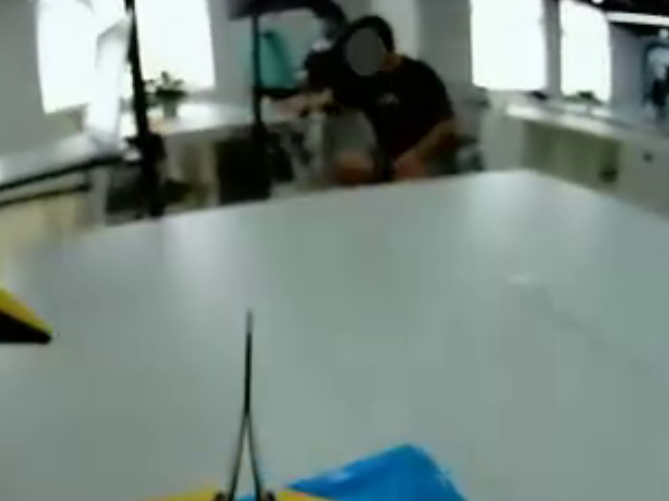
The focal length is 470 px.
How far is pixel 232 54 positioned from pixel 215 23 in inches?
13.23

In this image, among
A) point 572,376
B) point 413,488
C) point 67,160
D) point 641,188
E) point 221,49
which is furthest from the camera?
point 221,49

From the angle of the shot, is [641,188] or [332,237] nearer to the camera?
[332,237]

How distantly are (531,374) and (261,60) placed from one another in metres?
1.754

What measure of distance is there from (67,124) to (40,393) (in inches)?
156.44

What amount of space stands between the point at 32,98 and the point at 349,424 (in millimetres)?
4165

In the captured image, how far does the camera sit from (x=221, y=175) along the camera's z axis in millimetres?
2682

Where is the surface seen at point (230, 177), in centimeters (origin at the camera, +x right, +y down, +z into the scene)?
(-59.0, -42.3, 263.5)

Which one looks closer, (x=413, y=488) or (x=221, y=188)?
(x=413, y=488)

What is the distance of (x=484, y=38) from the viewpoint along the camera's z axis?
14.834 ft

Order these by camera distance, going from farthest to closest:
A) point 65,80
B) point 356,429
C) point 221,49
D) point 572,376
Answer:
point 221,49 > point 65,80 > point 572,376 > point 356,429

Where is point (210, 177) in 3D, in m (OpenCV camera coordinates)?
(-0.744, -0.448, 2.765)

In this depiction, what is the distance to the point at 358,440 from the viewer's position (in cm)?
30.1

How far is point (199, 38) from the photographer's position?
12.329 feet

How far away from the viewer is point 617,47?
202.50 inches

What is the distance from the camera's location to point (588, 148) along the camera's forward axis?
9.670 feet

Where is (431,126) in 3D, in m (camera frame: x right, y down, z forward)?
(0.457, -0.557, 2.068)

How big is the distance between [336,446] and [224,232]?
452 mm

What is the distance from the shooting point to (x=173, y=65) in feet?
12.212

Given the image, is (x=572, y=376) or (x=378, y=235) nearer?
(x=572, y=376)

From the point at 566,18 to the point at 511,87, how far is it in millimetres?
1471

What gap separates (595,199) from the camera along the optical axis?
2.978 feet

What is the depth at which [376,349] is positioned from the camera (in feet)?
1.328
